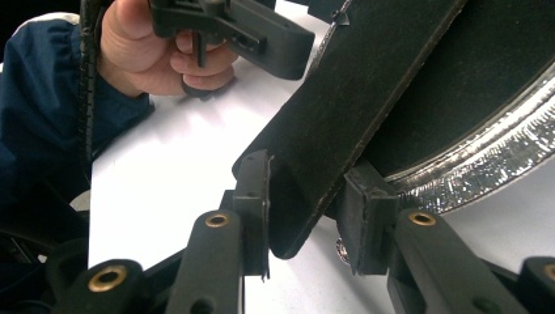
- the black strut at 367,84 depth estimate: 8.6 cm
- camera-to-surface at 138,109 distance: 26.7 cm
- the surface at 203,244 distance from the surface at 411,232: 4.4 cm
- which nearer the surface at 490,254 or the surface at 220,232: the surface at 220,232
